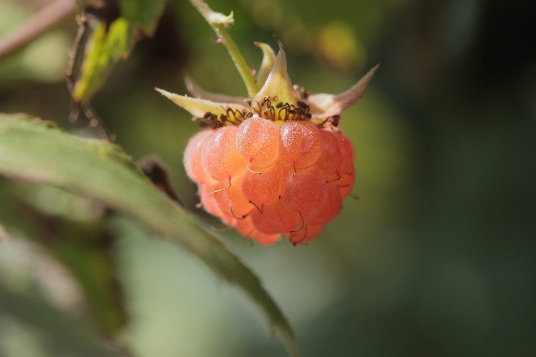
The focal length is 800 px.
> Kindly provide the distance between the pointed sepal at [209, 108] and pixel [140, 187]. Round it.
About 1 cm.
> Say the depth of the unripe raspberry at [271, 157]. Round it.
About 7 cm.
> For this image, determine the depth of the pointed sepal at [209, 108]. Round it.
About 7 cm.
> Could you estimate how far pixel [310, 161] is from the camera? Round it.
About 7 cm.
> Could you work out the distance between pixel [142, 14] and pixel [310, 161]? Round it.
About 3 cm.
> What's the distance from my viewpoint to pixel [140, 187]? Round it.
About 6 cm.
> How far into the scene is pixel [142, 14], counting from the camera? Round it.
About 8 cm.
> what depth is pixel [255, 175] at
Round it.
About 7 cm.
